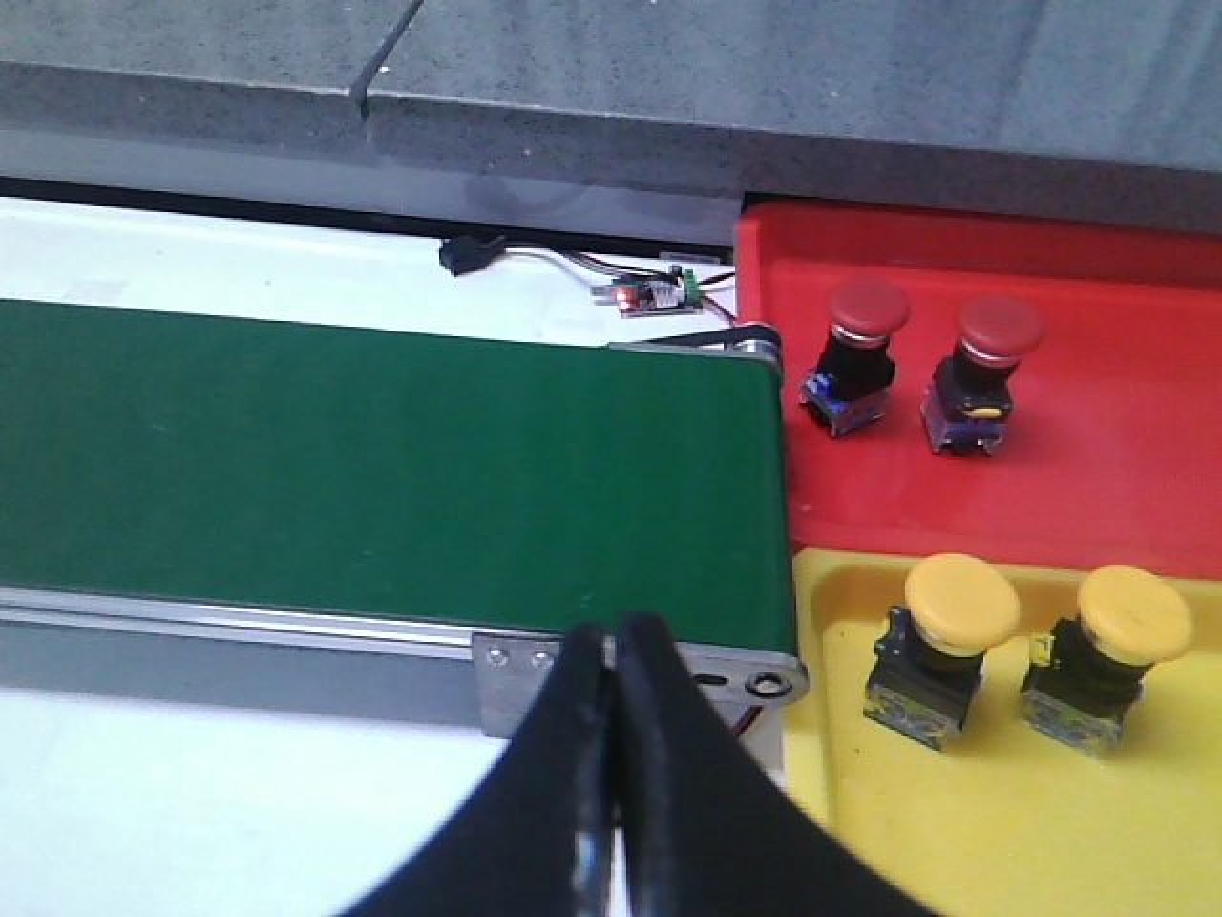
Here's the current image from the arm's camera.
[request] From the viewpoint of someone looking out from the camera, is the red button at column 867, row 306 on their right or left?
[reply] right
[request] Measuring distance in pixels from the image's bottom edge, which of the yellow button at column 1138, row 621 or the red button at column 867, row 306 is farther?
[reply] the red button
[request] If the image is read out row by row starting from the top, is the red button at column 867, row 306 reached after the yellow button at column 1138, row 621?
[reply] no
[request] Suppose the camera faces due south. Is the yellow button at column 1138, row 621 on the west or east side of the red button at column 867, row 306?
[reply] west
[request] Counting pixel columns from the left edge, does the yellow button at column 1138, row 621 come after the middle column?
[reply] yes
